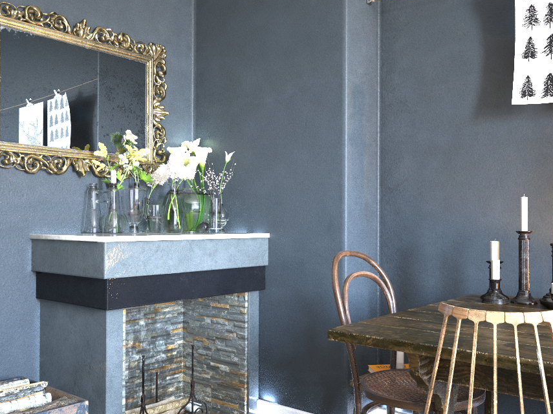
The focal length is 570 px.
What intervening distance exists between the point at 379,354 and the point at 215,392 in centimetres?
93

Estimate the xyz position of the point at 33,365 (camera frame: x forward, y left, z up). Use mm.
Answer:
(2699, 1136, -743)

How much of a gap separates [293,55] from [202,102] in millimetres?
707

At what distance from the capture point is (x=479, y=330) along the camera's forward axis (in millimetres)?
1613

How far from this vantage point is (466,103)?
2667mm

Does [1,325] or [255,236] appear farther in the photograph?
[255,236]

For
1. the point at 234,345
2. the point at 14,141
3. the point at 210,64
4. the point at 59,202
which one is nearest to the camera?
the point at 14,141

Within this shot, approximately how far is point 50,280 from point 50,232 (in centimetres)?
27

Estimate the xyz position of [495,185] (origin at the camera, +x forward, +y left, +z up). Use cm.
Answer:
(257, -99, 10)

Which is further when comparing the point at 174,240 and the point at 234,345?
the point at 234,345

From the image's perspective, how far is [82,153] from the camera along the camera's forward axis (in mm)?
2876

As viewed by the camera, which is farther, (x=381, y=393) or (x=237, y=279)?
(x=237, y=279)

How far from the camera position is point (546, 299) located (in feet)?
6.81

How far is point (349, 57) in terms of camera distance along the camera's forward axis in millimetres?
2776

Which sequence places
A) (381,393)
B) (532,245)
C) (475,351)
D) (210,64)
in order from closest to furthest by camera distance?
(475,351), (381,393), (532,245), (210,64)

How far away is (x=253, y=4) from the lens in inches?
125

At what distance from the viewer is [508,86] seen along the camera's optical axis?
100 inches

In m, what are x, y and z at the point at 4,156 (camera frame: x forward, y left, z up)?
(2.62, 1.22, 0.23)

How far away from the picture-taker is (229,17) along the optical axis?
3.28 meters

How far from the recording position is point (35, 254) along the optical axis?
2.67 m

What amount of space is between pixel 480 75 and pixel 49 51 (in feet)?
6.65

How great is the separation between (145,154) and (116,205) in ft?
1.18

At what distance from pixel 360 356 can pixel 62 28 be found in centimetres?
215
